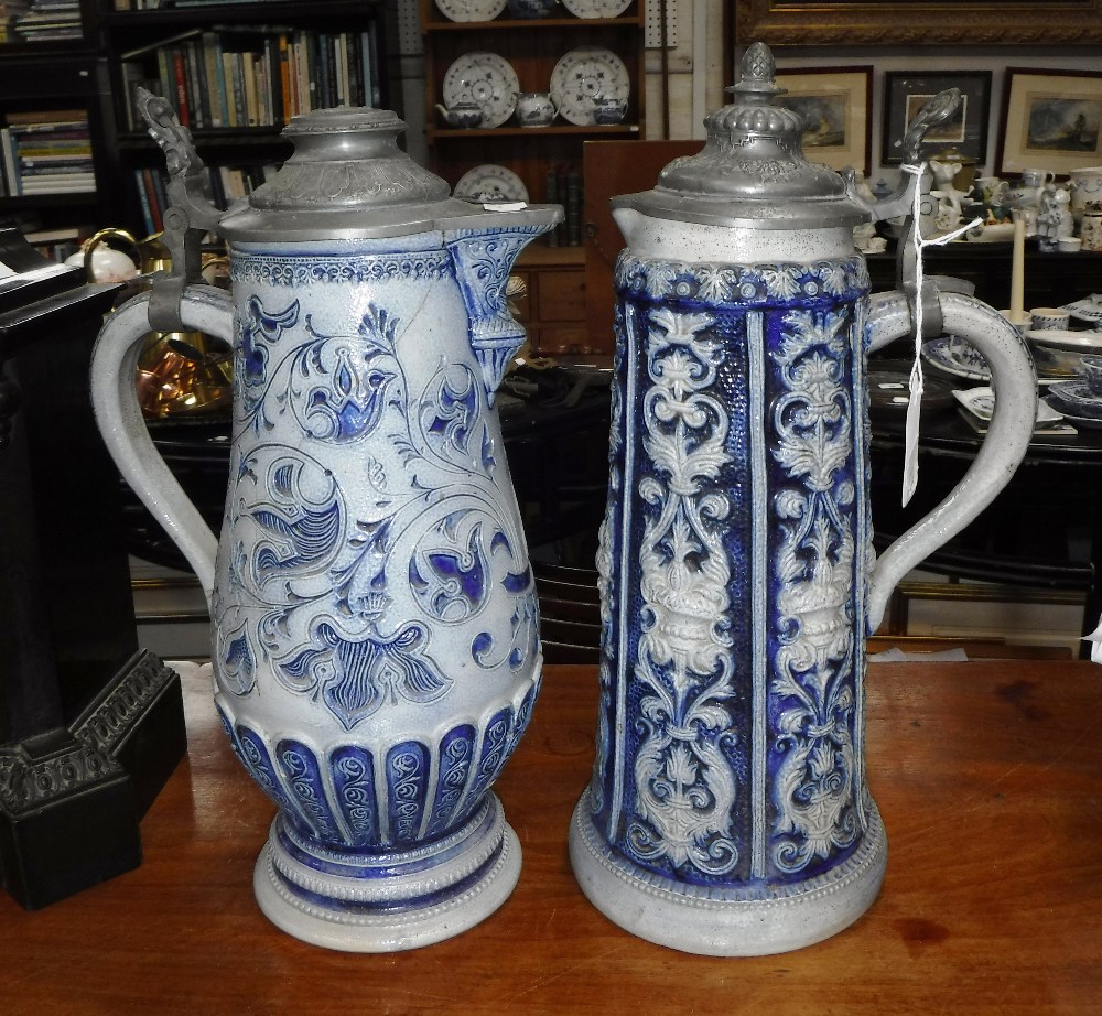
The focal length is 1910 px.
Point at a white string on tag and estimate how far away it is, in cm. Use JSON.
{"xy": [918, 334], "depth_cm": 104.3}
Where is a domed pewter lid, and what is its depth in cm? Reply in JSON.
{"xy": [346, 185], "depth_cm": 101.7}
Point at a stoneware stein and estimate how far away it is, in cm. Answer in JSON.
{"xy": [755, 540], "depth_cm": 102.9}
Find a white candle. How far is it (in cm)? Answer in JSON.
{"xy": [1018, 269], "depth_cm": 225.8}
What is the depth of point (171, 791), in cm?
124.1
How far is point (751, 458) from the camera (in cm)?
101.9
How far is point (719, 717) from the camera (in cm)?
106.0
